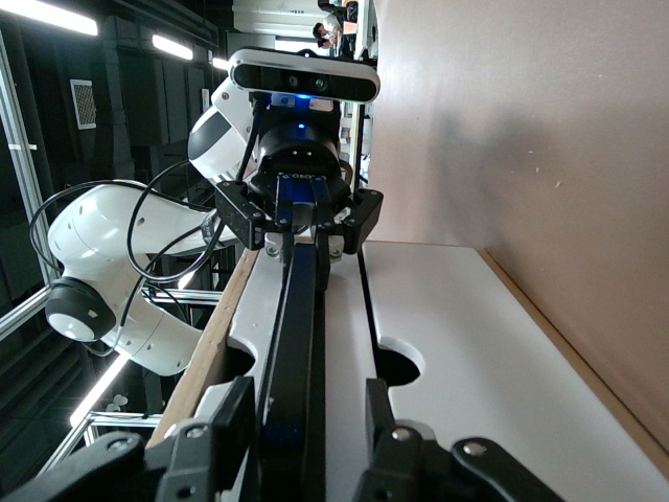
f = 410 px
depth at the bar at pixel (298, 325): 16.9 centimeters
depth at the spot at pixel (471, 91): 41.2 centimeters
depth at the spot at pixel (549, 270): 25.7 centimeters
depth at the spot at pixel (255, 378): 18.2 centimeters
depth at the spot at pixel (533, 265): 27.7 centimeters
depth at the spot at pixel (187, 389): 17.4 centimeters
